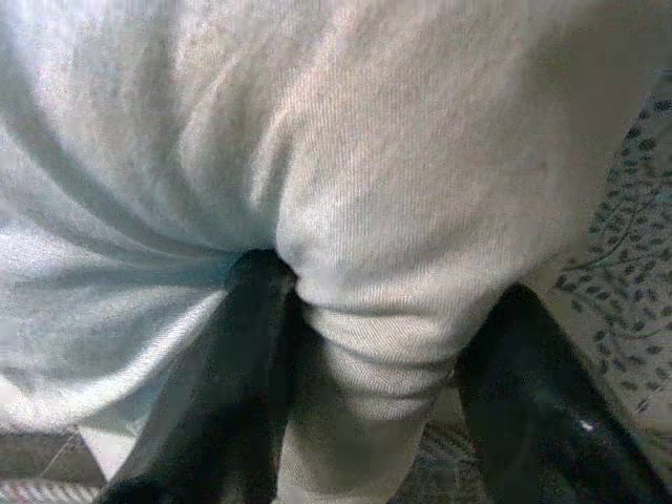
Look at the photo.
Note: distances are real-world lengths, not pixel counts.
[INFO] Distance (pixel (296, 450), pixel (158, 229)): 5.3 cm.
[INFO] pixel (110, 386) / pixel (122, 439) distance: 2.2 cm.
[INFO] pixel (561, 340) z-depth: 6.3 cm.
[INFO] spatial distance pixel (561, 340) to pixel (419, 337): 2.1 cm.
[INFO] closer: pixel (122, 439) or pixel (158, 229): Pixel (158, 229).
